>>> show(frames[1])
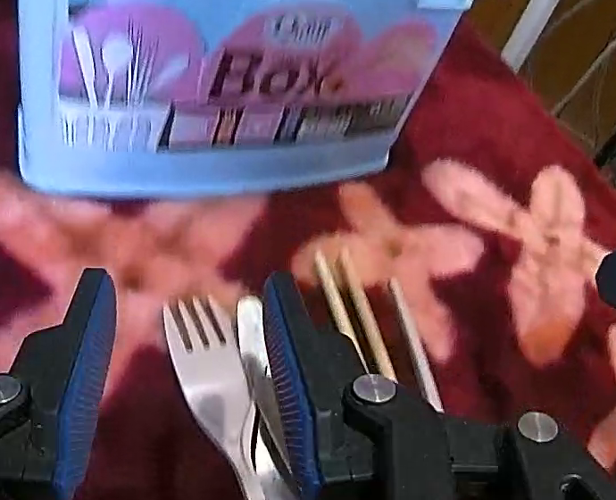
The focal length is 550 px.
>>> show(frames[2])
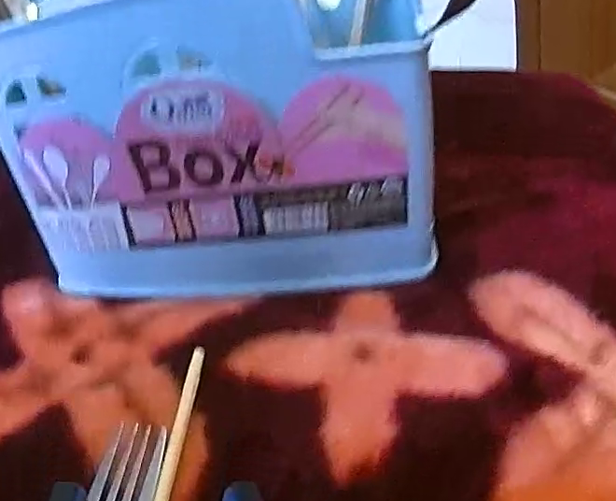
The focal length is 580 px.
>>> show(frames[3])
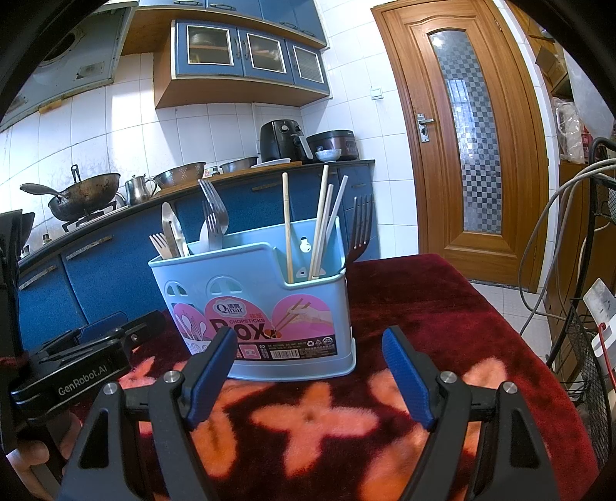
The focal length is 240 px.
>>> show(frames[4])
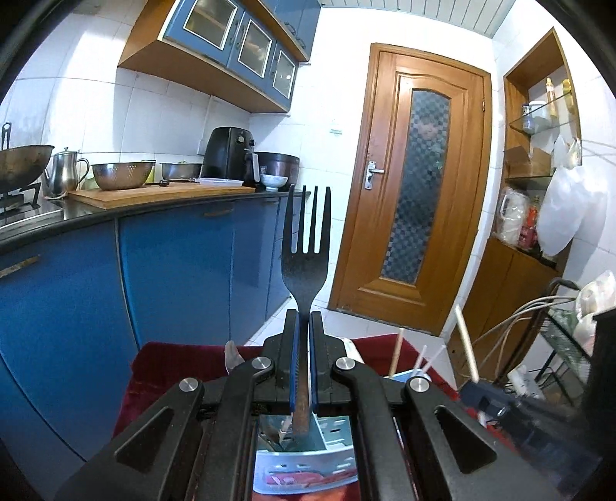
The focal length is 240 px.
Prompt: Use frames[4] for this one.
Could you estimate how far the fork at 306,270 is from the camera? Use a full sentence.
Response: The estimated depth of the fork at 306,270 from the camera is 12.8 centimeters.

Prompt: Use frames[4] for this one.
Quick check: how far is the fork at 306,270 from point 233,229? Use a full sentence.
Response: The real-world distance between the fork at 306,270 and point 233,229 is approximately 77.2 centimeters.

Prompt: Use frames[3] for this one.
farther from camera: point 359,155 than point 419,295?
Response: yes

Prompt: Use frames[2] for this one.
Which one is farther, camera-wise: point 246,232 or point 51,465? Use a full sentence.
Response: Of point 246,232 and point 51,465, the more distant from the viewpoint is point 246,232.

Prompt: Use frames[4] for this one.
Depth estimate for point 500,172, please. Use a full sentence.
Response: The estimated depth of point 500,172 from the camera is 101.2 centimeters.

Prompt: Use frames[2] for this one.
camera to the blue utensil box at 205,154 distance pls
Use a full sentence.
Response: Along the camera's viewing axis, the blue utensil box at 205,154 is 22.1 centimeters out.

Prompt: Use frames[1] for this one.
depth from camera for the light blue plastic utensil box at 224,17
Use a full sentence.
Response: The light blue plastic utensil box at 224,17 has a depth from the camera of 17.1 centimeters.

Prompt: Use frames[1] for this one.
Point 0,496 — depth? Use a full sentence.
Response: The range from the camera to point 0,496 is 6.1 centimeters.

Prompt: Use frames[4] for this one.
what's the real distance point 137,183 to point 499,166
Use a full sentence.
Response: The real-world distance between point 137,183 and point 499,166 is approximately 178.7 centimeters.

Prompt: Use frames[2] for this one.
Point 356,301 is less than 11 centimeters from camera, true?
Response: no

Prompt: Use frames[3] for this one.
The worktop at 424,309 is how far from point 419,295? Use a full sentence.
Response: A straight line from point 419,295 to the worktop at 424,309 would be 3.5 centimeters long.

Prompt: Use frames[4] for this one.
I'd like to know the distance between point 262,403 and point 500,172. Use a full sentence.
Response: The vector from point 262,403 to point 500,172 has a length of 162.2 centimeters.

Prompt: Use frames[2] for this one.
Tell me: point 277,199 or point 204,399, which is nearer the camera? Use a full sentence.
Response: Point 277,199 and point 204,399 differ in depth, and the closer of them is point 204,399.

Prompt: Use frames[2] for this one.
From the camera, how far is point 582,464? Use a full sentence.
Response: Measured from the camera, point 582,464 is 16.4 centimeters away.

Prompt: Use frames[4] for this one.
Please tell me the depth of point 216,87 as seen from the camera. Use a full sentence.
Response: The distance from the camera to point 216,87 comes out to 93.5 centimeters.

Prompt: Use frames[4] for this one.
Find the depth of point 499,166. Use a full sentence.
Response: The camera sees point 499,166 at a depth of 102.6 centimeters.

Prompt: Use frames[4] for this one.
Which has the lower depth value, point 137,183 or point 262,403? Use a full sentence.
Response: Weighing point 137,183 against point 262,403 for camera distance, the nearer is point 262,403.

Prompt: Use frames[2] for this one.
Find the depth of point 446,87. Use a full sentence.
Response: The camera sees point 446,87 at a depth of 44.7 centimeters.

